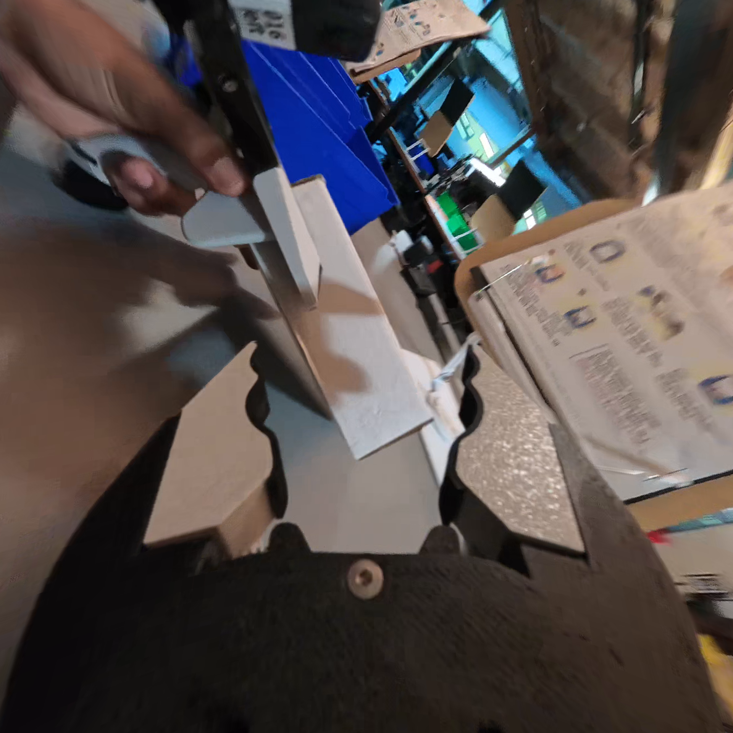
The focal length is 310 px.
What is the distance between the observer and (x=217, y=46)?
136 mm

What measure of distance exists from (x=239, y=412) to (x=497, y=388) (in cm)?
8.0

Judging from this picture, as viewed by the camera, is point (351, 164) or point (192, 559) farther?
point (351, 164)

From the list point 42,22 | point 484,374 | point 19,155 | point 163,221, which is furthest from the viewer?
point 163,221

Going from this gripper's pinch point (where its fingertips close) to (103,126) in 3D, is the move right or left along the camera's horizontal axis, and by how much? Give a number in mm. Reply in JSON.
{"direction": "left", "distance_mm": 135}

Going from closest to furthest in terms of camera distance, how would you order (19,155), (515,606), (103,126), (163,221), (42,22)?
(515,606) < (42,22) < (103,126) < (19,155) < (163,221)

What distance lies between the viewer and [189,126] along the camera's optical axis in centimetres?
14.1

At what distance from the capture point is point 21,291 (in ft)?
0.49

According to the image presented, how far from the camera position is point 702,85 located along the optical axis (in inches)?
91.54

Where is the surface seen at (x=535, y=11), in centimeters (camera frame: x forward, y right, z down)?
(493.0, 270.2, -569.4)

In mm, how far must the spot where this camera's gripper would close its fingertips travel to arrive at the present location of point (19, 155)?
232

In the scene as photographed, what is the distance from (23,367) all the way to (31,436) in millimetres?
33

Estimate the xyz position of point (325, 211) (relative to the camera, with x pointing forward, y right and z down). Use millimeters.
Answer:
(175, -24, -88)

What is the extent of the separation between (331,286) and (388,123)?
66.65 inches

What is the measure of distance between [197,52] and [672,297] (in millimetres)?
441

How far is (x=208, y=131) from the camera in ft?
0.47

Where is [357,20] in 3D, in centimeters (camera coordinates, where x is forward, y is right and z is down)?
(16.4, -0.5, -18.5)

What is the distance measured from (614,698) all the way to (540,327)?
1.145ft

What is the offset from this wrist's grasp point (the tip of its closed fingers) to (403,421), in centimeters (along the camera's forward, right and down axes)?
(2.0, 2.1, 4.5)

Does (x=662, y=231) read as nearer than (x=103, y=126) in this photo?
No

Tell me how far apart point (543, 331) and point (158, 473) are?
0.36 meters

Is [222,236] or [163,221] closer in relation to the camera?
[222,236]

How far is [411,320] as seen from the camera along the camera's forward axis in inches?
23.38

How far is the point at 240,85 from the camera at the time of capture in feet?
0.44

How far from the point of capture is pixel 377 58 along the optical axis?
3.090 ft

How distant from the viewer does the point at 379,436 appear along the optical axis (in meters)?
0.17

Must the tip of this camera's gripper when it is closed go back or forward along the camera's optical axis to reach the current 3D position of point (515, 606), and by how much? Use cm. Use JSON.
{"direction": "back", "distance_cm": 10.6}
